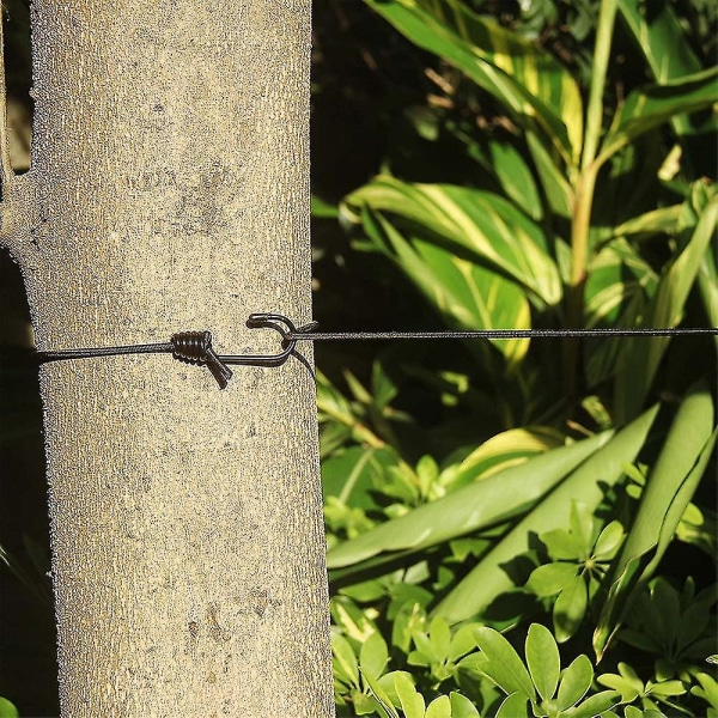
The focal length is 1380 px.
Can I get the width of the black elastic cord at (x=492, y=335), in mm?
Best guess: 4 millimeters.
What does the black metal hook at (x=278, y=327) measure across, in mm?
Around 26 millimeters, I'd say.
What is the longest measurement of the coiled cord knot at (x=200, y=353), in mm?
33 millimeters, roughly.
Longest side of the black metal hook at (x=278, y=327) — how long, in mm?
It's 47 millimeters long.
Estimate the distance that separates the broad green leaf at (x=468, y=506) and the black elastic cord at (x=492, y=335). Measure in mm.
Best guess: 275 millimeters.
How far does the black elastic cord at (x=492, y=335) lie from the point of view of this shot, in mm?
The depth is 701 millimeters.
